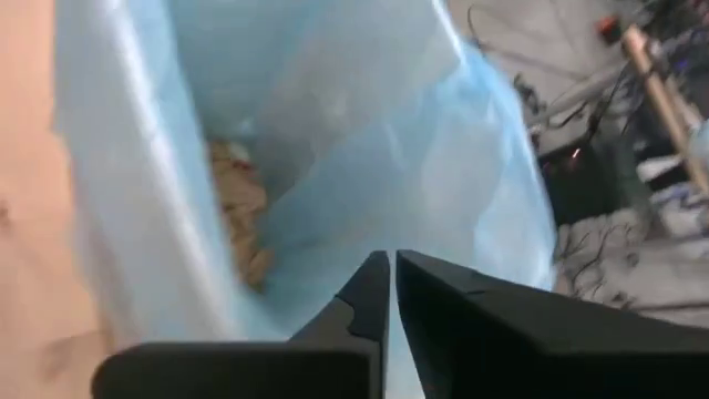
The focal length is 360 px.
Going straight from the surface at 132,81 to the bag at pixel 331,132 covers 7.3 in.
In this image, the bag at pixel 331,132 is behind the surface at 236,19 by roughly 2.5 in.
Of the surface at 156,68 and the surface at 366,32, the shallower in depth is the surface at 156,68.
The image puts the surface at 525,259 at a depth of 7.4 in.
